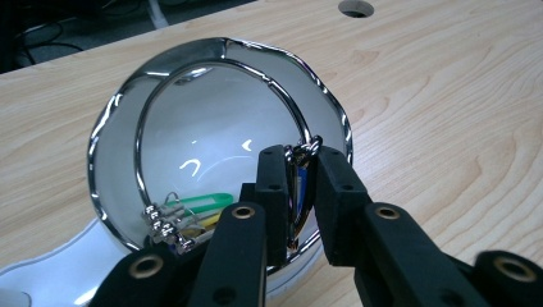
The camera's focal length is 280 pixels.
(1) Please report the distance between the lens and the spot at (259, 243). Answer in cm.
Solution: roughly 6.1 centimetres
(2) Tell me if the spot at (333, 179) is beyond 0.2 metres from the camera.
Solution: nope
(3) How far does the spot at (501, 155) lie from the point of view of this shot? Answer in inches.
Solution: roughly 9.7 inches
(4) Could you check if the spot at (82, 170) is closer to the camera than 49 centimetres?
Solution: yep
